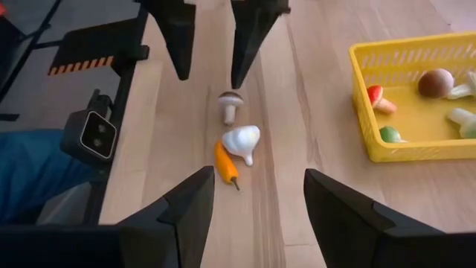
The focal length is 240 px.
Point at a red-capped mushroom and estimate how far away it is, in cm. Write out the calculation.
Pixel: (382, 105)
Endpoints: (370, 87), (389, 113)
Apparent size = √((389 - 370)² + (113 - 87)²) = 32 px
Physical size ≈ 3.3 cm
Distance from the camera = focal length × physical size / apparent size = 240 × 3.3 / 32 = 24.8 cm
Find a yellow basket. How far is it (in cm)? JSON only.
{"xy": [390, 62], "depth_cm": 24.2}
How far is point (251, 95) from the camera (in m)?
0.295
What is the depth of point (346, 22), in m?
0.329
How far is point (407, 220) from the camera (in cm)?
6.4
